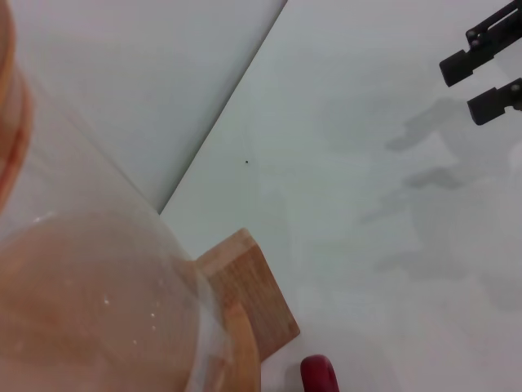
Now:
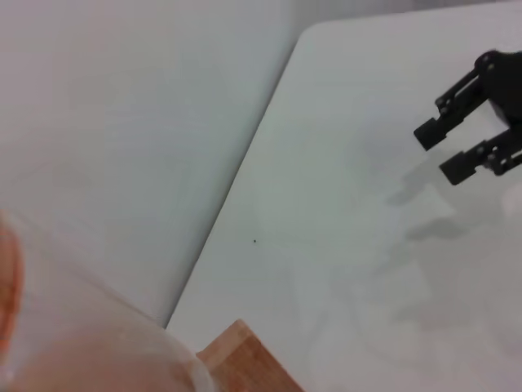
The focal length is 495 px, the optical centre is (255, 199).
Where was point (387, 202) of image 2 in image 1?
[388, 145]
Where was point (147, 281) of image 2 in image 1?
[129, 190]
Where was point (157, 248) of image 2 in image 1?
[144, 158]
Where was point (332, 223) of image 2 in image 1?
[329, 159]
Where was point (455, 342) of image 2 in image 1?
[442, 288]
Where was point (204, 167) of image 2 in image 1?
[201, 81]
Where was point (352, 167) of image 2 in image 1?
[357, 106]
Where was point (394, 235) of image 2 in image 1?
[392, 178]
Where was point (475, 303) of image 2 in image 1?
[466, 253]
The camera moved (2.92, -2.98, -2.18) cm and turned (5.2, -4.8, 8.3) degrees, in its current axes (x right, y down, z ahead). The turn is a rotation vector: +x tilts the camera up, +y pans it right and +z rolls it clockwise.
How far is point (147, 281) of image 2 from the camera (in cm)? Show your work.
Same point in image 1: (129, 190)
Lens distortion: small
Without the rotation = (129, 190) rotated by (-5.2, 4.8, -8.3) degrees = (175, 250)
Disparity in y = 250 - 281 = -31 px
Pixels from centre = 250 - 199 = 51 px
Depth = (focal length × move down - pixels from centre × move ahead) / disparity = (495 × (-2.98) - 51 × (-2.18)) / (-31) = (-1475.1 - (-111.18)) / (-31) = -1363.92 / (-31) = 44.0 cm
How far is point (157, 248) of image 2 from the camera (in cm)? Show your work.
Same point in image 1: (144, 158)
Lens distortion: small
Without the rotation = (144, 158) rotated by (-5.2, 4.8, -8.3) degrees = (185, 216)
Disparity in y = 216 - 248 = -32 px
Pixels from centre = 216 - 199 = 17 px
Depth = (focal length × move down - pixels from centre × move ahead) / disparity = (495 × (-2.98) - 17 × (-2.18)) / (-32) = (-1475.1 - (-37.06)) / (-32) = -1438.04 / (-32) = 44.9 cm
